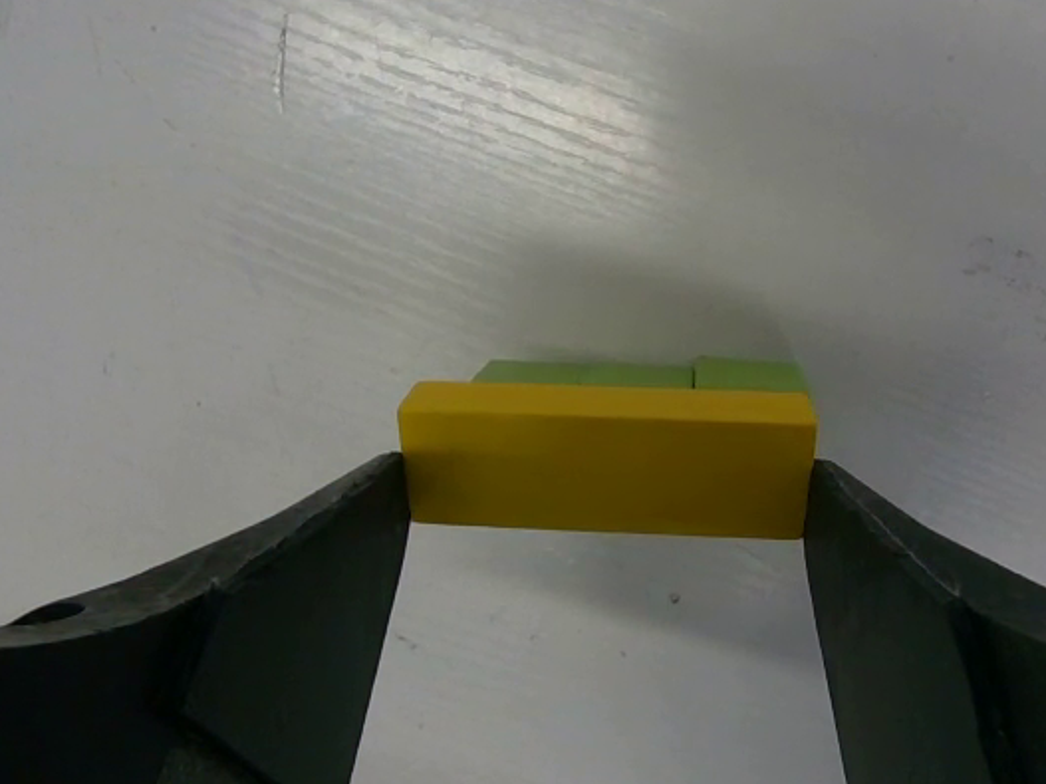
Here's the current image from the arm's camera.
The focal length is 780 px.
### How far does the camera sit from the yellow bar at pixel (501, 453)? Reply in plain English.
It's 14.1 cm away.

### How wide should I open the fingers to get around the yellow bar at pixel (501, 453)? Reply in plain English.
I'd estimate 2.6 cm.

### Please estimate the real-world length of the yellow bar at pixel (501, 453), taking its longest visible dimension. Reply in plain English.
7.3 cm.

